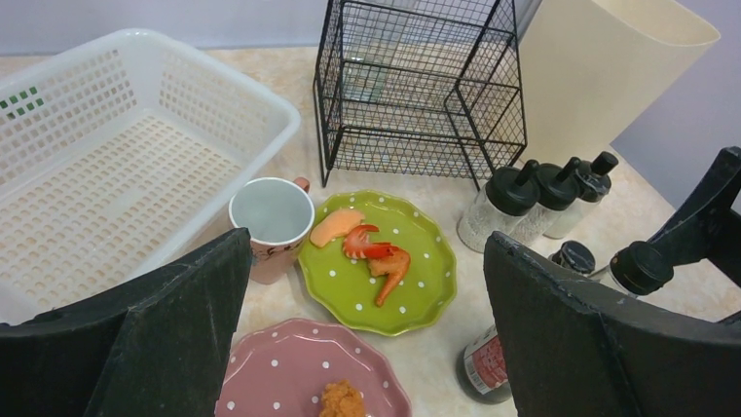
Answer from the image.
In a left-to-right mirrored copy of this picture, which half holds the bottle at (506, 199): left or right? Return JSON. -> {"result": "left"}
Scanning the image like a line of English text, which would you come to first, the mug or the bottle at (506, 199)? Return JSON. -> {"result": "the mug"}
